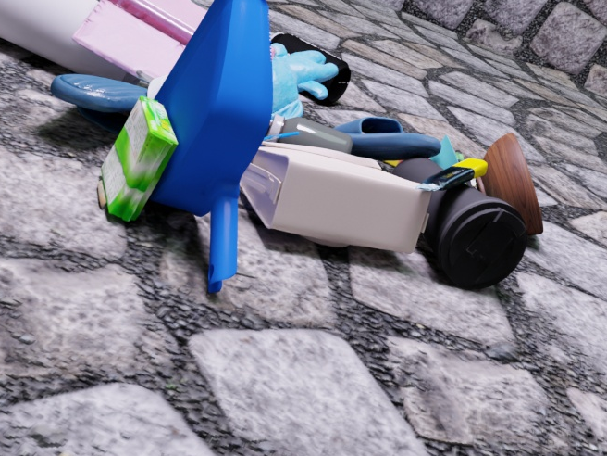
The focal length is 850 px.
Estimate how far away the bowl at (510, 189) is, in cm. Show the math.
Opposite edges: (496, 139), (530, 236)
True size across the view ≈ 14.3 cm
Apparent size = √((530 - 496)² + (236 - 139)²) = 103 px
Distance from the camera = focal length × true size / apparent size = 850 × 14.3 / 103 = 118.0 cm
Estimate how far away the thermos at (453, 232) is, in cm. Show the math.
Opposite edges: (424, 158), (484, 288)
True size across the view ≈ 17.2 cm
Apparent size = √((484 - 424)² + (288 - 158)²) = 143 px
Distance from the camera = focal length × true size / apparent size = 850 × 17.2 / 143 = 102.2 cm
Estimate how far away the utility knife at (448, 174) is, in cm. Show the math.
Opposite edges: (418, 188), (487, 163)
True size across the view ≈ 8.2 cm
Apparent size = √((487 - 418)² + (188 - 163)²) = 73 px
Distance from the camera = focal length × true size / apparent size = 850 × 8.2 / 73 = 95.5 cm
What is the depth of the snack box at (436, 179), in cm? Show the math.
Opposite edges: (394, 173), (477, 177)
True size across the view ≈ 12.7 cm
Apparent size = √((477 - 394)² + (177 - 173)²) = 83 px
Distance from the camera = focal length × true size / apparent size = 850 × 12.7 / 83 = 130.1 cm
